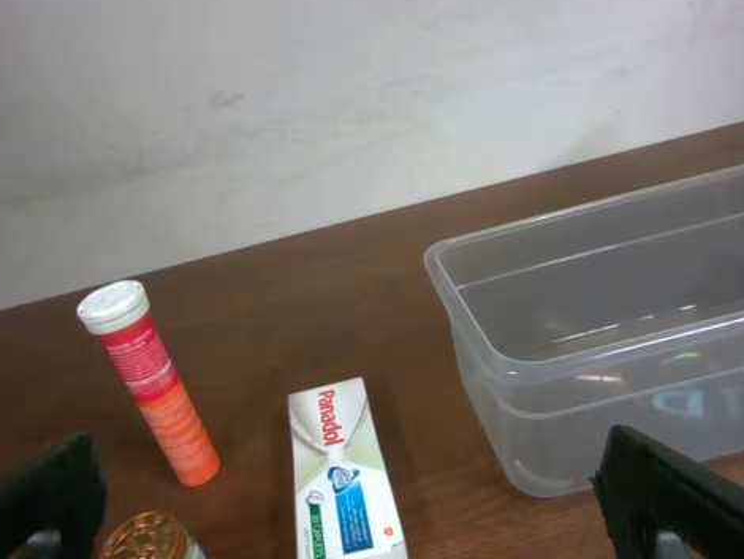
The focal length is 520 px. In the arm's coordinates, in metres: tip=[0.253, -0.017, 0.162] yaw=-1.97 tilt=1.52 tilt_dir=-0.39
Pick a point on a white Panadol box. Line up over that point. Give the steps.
White Panadol box: pixel (345, 509)
Going straight down, the gripper lands: below the image
Error right in the image ≈ -0.033 m
Error up in the image ≈ 0.100 m
Image right, in the arm's axes = (cos(yaw), sin(yaw)) = (cos(-1.97), sin(-1.97)) = (-0.389, -0.921)
Image up, in the arm's axes = (-sin(yaw), cos(yaw)) = (0.921, -0.389)
Move = error right × image right + error up × image up = -0.033 × (-0.389, -0.921) + 0.100 × (0.921, -0.389) = (0.105, -0.009) m
Goal = tip + move = (0.253, -0.017) + (0.105, -0.009) = (0.358, -0.026) m
Length of the move = √(0.105² + (-0.009)²) = 0.105 m
Lined up to begin with (within 0.02 m)? 0.105 ≥ 0.02, so no
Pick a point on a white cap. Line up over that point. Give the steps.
White cap: pixel (113, 306)
Going straight down, the gripper lands: below the image
Error right in the image ≈ -0.129 m
Error up in the image ≈ 0.146 m
Image right, in the arm's axes = (cos(yaw), sin(yaw)) = (cos(-1.97), sin(-1.97)) = (-0.389, -0.921)
Image up, in the arm's axes = (-sin(yaw), cos(yaw)) = (0.921, -0.389)
Move = error right × image right + error up × image up = -0.129 × (-0.389, -0.921) + 0.146 × (0.921, -0.389) = (0.185, 0.062) m
Goal = tip + move = (0.253, -0.017) + (0.185, 0.062) = (0.438, 0.045) m
Length of the move = √(0.185² + 0.062²) = 0.195 m
Lined up to begin with (within 0.02 m)? 0.195 ≥ 0.02, so no
